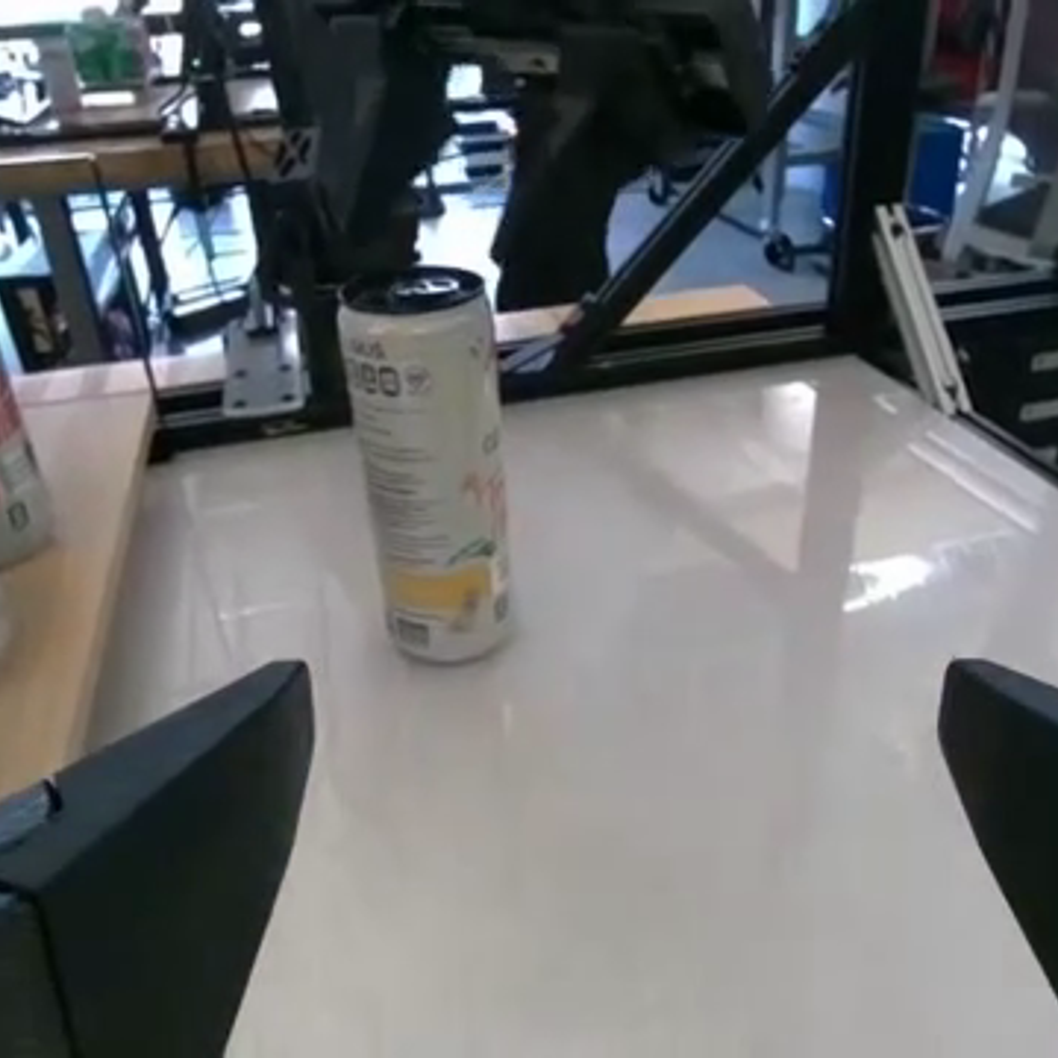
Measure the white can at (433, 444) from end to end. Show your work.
Physical size ≈ 16.5 cm
Edge pixels: (407, 272), (467, 658)
Size in pixels = √((467 − 407)² + (658 − 272)²) = 391 px
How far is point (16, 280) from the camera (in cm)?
226.5
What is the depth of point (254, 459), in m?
0.602
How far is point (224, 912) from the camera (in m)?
0.084
